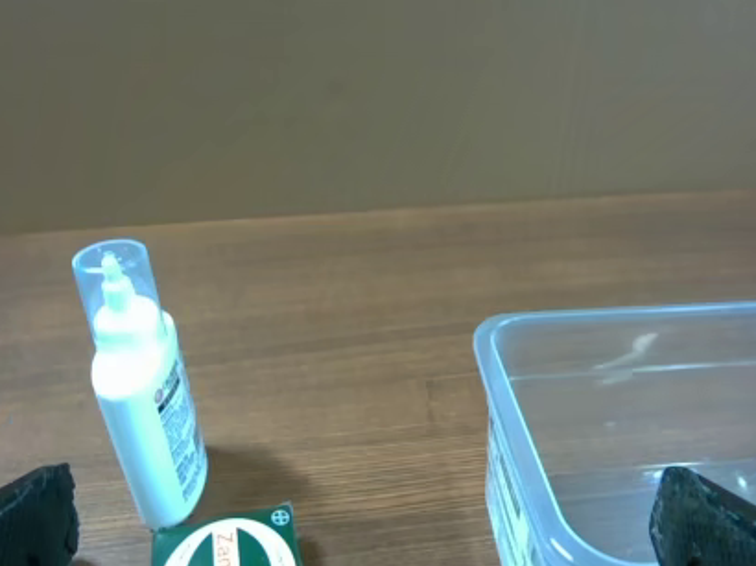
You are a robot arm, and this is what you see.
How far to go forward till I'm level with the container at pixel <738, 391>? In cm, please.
Counting only the direction the gripper points, the container at pixel <738, 391> is ahead of the jaw tips by 17.7 centimetres.
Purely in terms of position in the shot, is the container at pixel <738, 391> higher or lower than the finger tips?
In the shot, the container at pixel <738, 391> appears higher than the finger tips.
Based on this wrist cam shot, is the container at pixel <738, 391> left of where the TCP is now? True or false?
false
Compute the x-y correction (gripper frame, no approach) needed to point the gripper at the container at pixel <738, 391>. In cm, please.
In gripper coordinates, pointing the fingers straight at the container at pixel <738, 391> calls for a shift of 18.7 centimetres to the right and 10.9 centimetres down.
